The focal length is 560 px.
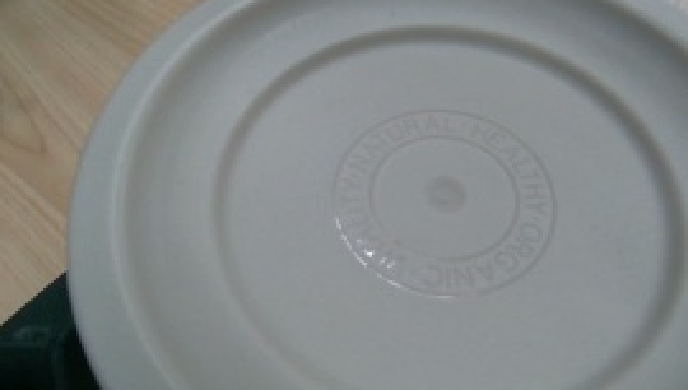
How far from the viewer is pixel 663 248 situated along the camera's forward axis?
73 millimetres

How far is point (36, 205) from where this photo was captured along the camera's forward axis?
206 mm

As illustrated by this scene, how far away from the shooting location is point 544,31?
0.089 meters

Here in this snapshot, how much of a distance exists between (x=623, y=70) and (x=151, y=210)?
0.072m

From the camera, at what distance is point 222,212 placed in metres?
0.077

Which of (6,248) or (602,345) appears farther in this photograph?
(6,248)

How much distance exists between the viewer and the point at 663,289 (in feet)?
0.230

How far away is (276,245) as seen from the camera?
0.075 meters

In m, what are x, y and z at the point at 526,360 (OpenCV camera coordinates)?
(0.022, 0.020, 0.066)

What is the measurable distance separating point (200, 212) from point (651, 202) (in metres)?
0.063

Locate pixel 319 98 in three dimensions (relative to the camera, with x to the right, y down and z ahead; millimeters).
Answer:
(-4, -15, 86)

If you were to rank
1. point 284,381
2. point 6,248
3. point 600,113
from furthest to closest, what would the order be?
point 6,248, point 600,113, point 284,381

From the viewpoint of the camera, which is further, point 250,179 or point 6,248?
point 6,248

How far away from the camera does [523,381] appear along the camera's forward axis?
0.064 m

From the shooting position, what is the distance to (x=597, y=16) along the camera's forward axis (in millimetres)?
87

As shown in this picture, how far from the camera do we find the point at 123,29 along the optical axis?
0.270m

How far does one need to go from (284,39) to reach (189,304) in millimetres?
44

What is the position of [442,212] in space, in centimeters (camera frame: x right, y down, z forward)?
(1.4, 0.3, 7.8)

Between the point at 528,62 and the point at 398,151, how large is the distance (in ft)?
0.088

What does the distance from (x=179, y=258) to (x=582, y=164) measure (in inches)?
2.29

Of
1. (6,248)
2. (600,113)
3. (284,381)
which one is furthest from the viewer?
(6,248)
